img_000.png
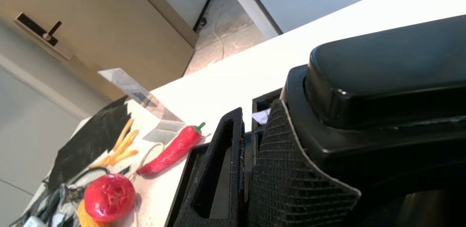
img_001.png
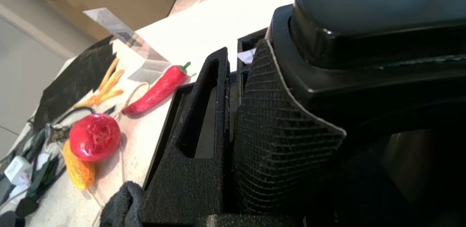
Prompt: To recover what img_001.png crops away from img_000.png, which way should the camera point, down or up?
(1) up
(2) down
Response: (1) up

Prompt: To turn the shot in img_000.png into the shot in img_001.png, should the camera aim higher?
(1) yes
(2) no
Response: (2) no

